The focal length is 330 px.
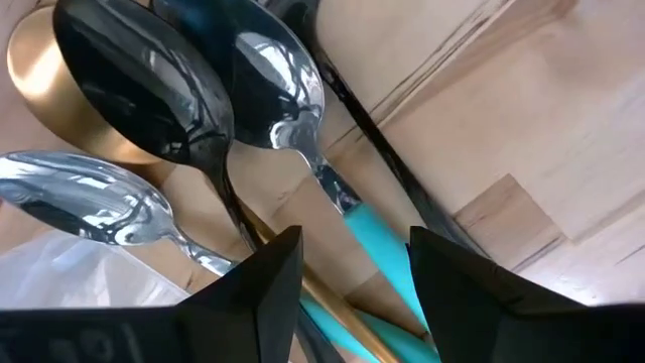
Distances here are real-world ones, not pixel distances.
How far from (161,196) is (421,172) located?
3.87 inches

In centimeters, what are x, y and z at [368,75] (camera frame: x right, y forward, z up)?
(1.3, 10.8, 3.5)

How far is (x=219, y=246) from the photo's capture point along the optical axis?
0.136m

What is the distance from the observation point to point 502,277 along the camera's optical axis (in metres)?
0.070

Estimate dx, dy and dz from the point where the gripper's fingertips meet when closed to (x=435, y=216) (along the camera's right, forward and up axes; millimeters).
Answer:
(31, 17, 5)

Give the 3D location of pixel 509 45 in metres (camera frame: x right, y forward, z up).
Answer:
(0.056, 0.101, 0.042)

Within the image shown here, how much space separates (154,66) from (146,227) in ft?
0.223

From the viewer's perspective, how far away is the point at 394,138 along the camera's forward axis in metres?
0.116

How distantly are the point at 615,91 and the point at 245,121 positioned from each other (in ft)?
0.389

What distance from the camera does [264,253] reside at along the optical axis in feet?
0.270

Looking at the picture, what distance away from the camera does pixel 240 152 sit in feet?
0.390

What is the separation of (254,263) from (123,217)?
7.7 centimetres

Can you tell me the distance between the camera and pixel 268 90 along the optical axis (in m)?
0.099

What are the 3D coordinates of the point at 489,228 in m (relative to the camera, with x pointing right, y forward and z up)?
(0.062, 0.127, -0.018)

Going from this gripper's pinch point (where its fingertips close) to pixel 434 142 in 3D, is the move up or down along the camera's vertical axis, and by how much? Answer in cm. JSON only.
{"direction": "up", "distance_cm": 3.2}

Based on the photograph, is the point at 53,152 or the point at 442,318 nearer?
the point at 442,318

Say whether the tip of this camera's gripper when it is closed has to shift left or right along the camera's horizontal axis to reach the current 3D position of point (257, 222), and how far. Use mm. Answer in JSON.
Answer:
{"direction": "left", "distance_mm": 37}

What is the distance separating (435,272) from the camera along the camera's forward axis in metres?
0.085

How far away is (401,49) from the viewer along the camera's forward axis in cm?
10.4

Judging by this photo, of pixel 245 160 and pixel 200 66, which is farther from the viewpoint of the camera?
pixel 245 160

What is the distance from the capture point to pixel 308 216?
129mm

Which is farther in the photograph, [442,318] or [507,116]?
[507,116]

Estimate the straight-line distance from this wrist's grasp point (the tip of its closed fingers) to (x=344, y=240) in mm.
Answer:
24

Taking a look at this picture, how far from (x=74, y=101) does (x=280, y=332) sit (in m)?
0.085
